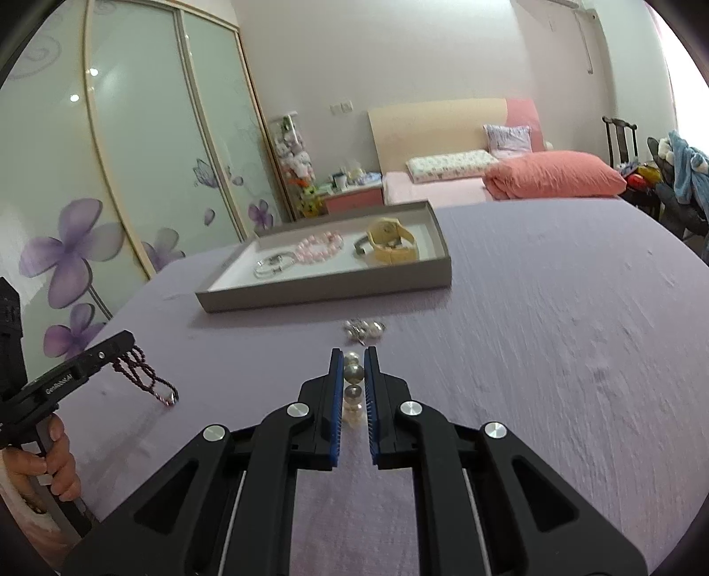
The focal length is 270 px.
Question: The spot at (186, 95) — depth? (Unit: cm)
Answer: 107.5 centimetres

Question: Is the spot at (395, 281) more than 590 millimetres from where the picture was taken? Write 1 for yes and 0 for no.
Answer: 0

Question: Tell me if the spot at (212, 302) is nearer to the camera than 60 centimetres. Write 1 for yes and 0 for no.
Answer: 1

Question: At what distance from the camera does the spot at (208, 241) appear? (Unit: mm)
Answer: 1332 millimetres

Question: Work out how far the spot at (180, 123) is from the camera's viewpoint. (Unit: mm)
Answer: 1071 millimetres

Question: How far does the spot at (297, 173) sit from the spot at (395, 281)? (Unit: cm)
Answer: 204.9 centimetres

